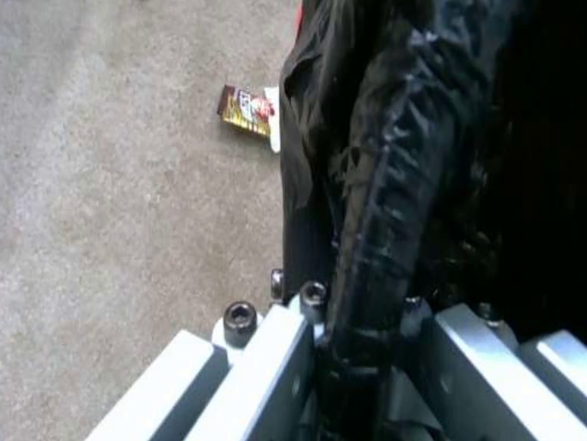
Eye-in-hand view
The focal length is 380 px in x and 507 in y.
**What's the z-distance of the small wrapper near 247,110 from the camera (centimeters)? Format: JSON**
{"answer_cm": 55.4}

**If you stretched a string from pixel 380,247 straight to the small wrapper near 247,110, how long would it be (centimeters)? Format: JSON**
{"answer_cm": 50.0}

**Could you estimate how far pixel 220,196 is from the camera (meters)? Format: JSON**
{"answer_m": 0.517}

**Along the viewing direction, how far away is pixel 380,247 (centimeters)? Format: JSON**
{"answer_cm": 7.8}

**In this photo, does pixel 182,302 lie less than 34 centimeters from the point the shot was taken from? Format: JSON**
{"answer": false}

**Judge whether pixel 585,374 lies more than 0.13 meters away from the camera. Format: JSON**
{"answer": false}

